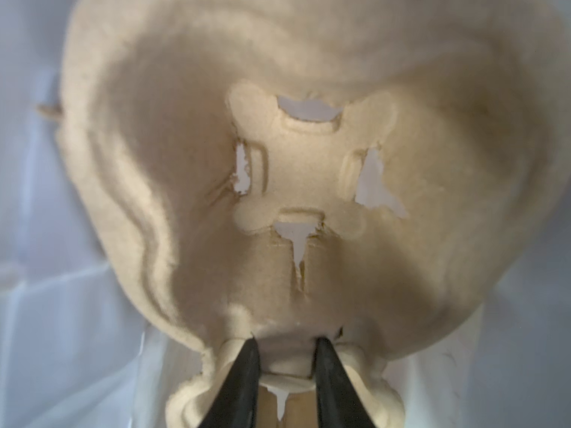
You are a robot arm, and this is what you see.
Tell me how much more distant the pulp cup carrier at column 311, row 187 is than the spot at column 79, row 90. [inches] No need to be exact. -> 2
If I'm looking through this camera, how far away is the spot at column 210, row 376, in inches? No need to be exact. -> 4
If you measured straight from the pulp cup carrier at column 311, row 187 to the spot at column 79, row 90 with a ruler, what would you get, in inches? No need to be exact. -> 3
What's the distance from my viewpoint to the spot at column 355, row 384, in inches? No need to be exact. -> 3
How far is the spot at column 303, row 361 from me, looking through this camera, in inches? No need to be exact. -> 4
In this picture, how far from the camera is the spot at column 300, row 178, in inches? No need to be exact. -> 4
